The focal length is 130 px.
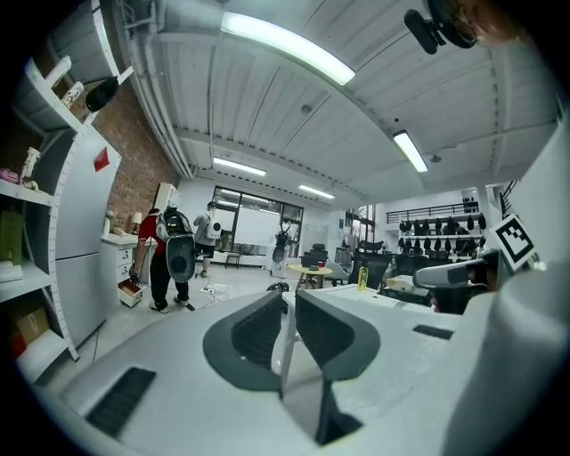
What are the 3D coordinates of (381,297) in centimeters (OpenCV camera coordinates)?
(34.8, 25.6, 39.6)

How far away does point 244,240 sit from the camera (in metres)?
4.142

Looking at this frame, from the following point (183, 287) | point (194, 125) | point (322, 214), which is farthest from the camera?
point (322, 214)

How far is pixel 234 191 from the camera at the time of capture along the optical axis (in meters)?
4.017

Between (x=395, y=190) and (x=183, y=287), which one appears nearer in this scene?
(x=183, y=287)

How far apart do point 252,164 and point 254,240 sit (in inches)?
91.42

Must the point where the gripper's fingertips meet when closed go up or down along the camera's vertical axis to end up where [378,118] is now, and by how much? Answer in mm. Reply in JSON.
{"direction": "up", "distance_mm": 1579}

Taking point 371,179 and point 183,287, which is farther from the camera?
point 371,179

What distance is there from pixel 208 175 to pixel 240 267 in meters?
2.879

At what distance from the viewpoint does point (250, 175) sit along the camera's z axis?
12.183ft

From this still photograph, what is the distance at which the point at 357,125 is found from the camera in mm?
1581

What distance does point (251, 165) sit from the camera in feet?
10.375

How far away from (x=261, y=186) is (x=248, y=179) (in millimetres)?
470

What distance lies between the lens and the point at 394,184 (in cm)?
287.3

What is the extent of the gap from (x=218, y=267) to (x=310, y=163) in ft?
11.208

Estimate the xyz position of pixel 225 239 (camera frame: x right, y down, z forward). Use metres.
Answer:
(-1.820, 0.384, 3.910)

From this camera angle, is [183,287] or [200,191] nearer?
[183,287]

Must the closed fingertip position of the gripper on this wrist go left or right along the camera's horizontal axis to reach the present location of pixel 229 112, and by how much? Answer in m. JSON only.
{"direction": "left", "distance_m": 0.869}

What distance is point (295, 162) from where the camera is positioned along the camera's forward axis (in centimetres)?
289.1

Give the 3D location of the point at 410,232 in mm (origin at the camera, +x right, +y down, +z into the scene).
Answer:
(2797, 142, 2394)

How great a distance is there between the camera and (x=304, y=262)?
1778 mm

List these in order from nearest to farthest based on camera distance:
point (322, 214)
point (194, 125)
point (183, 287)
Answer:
point (183, 287)
point (194, 125)
point (322, 214)

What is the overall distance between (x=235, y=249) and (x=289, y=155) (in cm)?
307.8

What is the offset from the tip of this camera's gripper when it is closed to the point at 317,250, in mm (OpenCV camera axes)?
(796, 554, 3198)

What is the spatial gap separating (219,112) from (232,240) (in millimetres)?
3302

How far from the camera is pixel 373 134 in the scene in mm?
1671

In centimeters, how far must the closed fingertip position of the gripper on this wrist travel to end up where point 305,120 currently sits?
231.4
